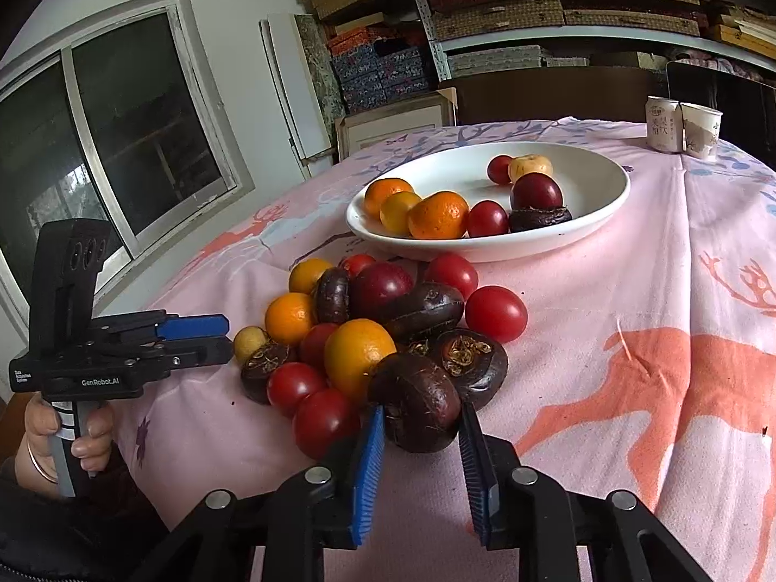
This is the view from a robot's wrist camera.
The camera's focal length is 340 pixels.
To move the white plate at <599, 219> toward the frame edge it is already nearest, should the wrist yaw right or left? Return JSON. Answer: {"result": "left"}
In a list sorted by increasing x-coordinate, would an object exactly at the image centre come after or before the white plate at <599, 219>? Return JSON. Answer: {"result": "before"}
